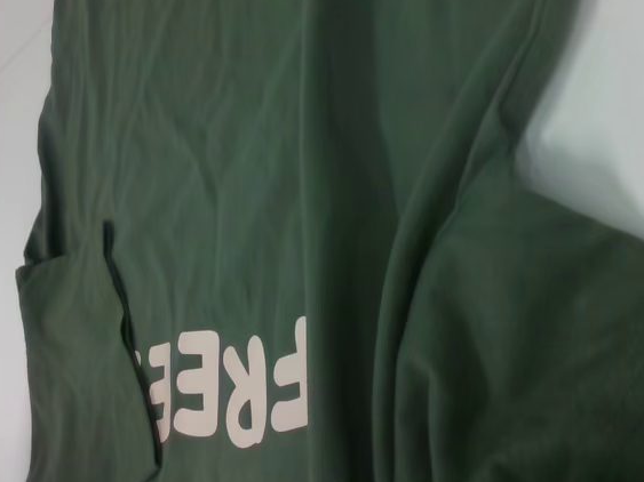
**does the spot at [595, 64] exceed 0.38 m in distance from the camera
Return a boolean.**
false

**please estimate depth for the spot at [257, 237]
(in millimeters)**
339

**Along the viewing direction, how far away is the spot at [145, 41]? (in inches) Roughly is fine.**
19

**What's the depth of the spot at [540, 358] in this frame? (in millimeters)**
213

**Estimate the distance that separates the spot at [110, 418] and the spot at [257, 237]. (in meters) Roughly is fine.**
0.17

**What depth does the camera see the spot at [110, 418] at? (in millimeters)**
425

